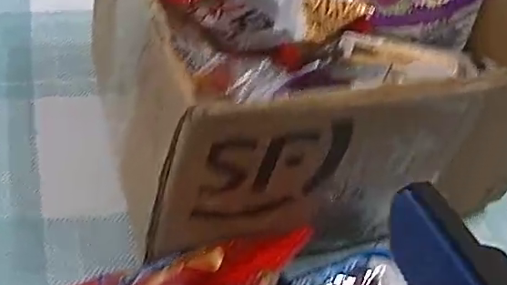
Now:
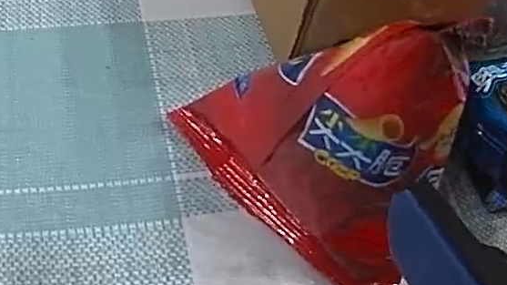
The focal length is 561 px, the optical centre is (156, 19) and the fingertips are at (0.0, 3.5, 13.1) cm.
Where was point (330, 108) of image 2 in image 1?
out of view
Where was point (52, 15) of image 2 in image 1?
out of view
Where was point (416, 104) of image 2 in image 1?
out of view
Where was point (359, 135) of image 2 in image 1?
out of view
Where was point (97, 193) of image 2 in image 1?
out of view
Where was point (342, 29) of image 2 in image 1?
[183, 243]
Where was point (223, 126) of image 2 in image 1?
out of view
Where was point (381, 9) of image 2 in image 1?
[213, 228]
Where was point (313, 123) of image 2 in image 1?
out of view
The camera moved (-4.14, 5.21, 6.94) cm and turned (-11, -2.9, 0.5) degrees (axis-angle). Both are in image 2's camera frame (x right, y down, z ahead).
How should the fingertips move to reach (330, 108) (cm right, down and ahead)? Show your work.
In image 1: out of view, so can't triangulate
Estimated depth ≈ 14.7 cm
Right of the camera ≈ 4.8 cm
Down from the camera ≈ 2.5 cm
Offset = (right, down, depth) - fingertips = (4.8, 2.5, 14.7) - (0.0, 3.5, 13.1) = (4.8, -1.0, 1.6) cm
Between the fingers? no
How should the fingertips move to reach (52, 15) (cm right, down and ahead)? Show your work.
In image 1: out of view, so can't triangulate
Estimated depth ≈ 24.5 cm
Right of the camera = (x - centre x) * depth / focal length = (52 - 156) * 24.5 / 561 = -4.5 cm
Down from the camera = (y - centre y) * depth / focal length = (15 - 19) * 24.5 / 561 = -0.2 cm
Offset = (right, down, depth) - fingertips = (-4.5, -0.2, 24.5) - (0.0, 3.5, 13.1) = (-4.5, -3.7, 11.4) cm
Between the fingers? no
